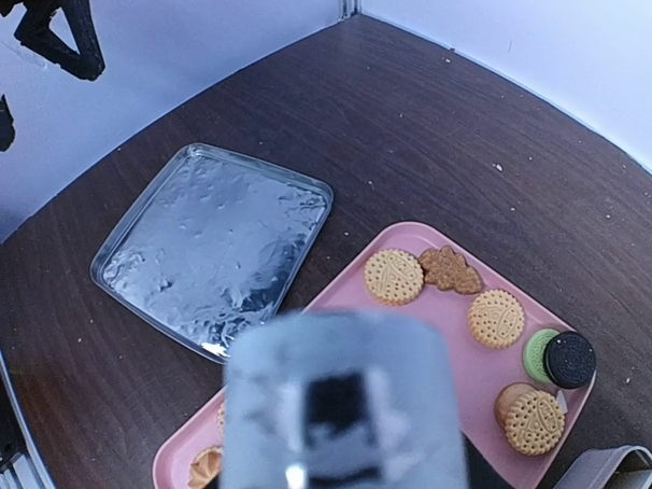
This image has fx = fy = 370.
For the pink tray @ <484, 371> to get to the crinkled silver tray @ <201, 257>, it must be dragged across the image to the left.
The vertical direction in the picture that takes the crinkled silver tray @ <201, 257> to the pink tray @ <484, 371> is down.
